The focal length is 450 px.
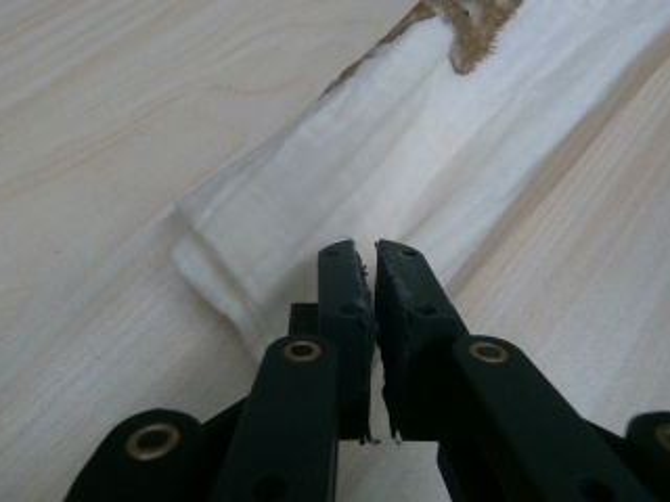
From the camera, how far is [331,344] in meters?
0.071

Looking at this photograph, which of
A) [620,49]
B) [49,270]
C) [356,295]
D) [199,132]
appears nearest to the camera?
[356,295]

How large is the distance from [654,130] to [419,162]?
0.094 m

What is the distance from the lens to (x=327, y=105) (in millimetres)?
138

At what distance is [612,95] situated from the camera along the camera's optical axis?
0.163 meters

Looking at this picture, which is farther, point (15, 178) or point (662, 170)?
point (662, 170)

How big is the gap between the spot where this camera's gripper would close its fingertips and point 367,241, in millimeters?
9

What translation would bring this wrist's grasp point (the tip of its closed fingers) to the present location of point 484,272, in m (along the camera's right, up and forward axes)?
(0.035, 0.000, 0.018)

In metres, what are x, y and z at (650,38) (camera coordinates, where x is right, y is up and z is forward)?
(0.121, 0.082, 0.176)

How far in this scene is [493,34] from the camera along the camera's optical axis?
161mm

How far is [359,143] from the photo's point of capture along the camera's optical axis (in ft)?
0.427

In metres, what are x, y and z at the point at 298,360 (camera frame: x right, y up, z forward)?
(-0.006, -0.016, 0.068)

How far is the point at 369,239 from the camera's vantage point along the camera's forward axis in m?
0.115

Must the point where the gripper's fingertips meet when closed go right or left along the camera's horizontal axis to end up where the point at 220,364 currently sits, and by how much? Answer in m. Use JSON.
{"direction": "left", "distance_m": 0.036}

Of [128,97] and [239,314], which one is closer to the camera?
[239,314]

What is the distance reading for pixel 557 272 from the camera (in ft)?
0.443

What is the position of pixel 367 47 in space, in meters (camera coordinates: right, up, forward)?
(0.011, 0.072, 0.160)

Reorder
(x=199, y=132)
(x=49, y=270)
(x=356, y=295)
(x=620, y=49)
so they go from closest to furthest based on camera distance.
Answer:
(x=356, y=295) → (x=49, y=270) → (x=199, y=132) → (x=620, y=49)

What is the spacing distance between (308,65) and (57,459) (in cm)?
13.5

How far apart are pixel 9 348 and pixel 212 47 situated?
0.111 meters

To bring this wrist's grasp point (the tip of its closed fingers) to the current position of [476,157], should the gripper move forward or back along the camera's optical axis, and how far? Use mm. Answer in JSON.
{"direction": "forward", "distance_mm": 22}

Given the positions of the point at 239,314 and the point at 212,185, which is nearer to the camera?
the point at 239,314

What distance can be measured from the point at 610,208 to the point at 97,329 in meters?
0.156

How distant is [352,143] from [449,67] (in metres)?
0.048

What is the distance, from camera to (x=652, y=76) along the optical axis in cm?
16.9

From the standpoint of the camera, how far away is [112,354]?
113 millimetres
